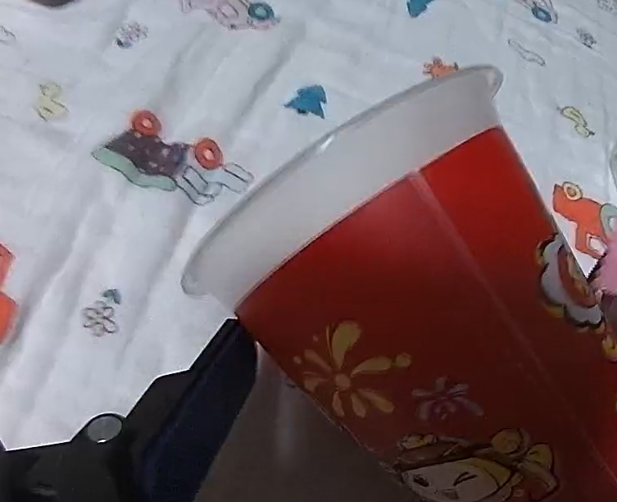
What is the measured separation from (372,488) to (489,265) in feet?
0.287

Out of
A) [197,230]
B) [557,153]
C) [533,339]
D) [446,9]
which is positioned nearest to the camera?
[533,339]

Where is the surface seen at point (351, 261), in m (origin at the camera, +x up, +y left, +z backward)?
(-0.002, -0.007, -0.080)

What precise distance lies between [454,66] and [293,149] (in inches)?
3.56

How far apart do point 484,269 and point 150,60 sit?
0.166 m

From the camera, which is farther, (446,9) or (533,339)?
(446,9)

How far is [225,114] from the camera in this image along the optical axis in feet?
0.601

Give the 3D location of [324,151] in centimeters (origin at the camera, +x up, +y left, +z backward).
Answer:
(1.5, -0.2, -7.7)

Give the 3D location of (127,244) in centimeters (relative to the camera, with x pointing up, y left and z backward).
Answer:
(0.1, 5.8, -15.4)

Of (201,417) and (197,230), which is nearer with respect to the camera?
(201,417)

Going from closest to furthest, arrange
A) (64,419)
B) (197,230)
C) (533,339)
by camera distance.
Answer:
(533,339), (64,419), (197,230)

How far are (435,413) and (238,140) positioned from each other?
12.6 centimetres

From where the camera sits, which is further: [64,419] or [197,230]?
[197,230]

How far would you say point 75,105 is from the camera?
174 mm

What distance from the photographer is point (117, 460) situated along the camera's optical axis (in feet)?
0.238

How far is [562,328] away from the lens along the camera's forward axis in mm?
80

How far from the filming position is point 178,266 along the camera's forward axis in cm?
15.4

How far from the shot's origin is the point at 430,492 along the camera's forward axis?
0.090 metres

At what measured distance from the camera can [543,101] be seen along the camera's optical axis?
8.29 inches

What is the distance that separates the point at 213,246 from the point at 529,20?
239 millimetres

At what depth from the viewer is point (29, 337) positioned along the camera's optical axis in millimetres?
136

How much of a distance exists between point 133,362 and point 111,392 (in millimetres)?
11

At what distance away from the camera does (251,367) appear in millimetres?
113
